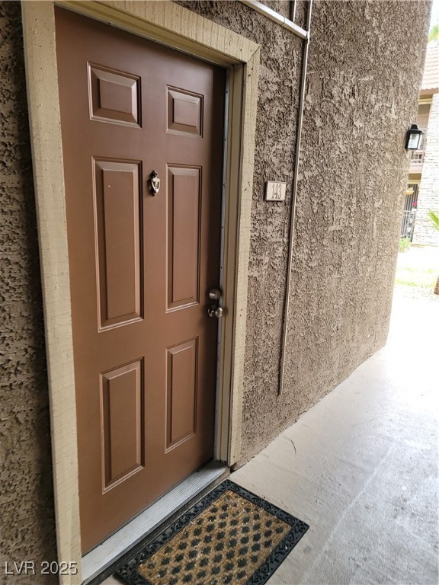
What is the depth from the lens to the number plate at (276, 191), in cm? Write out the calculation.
Opposite edges: (265, 191), (286, 191)
Real size across the line of sight ≈ 11.1 cm
Apparent size = 286 − 265 = 21 px
Focal length ≈ 420 px
Distance = focal length × real size / apparent size = 420 × 11.1 / 21 = 222.0 cm
